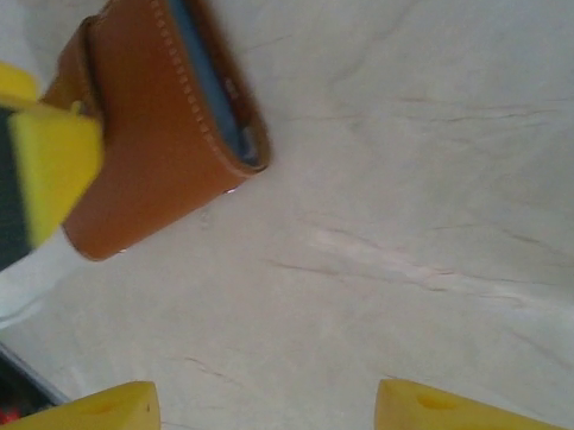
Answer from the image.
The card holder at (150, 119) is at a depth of 14.6 cm.
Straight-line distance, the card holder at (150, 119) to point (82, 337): 17.5 cm.
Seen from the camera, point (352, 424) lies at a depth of 16.3 cm.
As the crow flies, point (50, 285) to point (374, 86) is 23.3 cm.
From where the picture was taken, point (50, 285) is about 27.1 cm away.
